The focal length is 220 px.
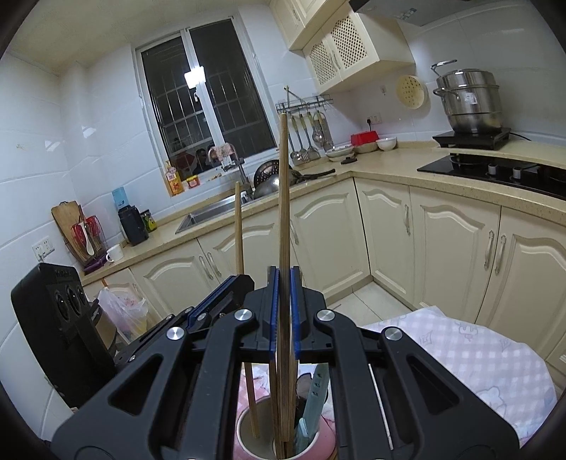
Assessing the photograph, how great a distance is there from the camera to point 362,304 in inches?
48.72

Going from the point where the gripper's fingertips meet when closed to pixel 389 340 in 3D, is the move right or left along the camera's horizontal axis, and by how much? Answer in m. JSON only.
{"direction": "right", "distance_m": 0.036}

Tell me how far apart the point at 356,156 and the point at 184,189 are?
1.277m

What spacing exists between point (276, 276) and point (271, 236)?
38.48 inches

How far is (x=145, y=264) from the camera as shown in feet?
3.053

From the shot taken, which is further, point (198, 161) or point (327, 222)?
point (198, 161)

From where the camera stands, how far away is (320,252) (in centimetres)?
119.0

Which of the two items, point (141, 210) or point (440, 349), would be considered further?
point (141, 210)

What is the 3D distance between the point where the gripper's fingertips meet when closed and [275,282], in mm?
26

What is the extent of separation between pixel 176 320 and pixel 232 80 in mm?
1748

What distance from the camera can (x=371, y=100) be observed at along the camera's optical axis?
1.405 meters

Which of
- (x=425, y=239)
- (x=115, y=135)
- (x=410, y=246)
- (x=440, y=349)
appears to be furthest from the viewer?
(x=115, y=135)

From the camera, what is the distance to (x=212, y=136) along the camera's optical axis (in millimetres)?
1491

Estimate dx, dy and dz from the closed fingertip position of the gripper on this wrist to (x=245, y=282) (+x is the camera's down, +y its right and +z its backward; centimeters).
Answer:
(1.1, -3.0, -2.6)

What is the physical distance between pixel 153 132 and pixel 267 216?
1.124m

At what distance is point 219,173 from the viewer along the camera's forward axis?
1500 mm

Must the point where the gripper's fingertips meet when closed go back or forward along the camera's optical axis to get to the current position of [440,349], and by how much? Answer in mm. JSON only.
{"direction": "forward", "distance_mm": 88}

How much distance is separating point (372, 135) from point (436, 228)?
103.3 centimetres

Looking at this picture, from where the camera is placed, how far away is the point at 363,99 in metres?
1.478

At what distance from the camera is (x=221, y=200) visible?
1462mm

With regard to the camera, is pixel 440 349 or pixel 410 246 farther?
pixel 410 246

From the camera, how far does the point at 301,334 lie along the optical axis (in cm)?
7.0

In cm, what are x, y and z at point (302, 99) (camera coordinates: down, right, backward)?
(-91.1, 13.3, -150.2)

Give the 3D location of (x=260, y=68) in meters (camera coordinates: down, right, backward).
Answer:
(-1.136, -0.188, -1.374)

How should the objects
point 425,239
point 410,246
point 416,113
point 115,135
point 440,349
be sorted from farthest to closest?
point 115,135 > point 416,113 > point 410,246 > point 425,239 > point 440,349

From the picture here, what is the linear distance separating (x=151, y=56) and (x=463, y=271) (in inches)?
93.79

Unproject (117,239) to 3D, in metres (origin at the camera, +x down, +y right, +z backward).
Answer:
(0.147, -1.171, -1.202)
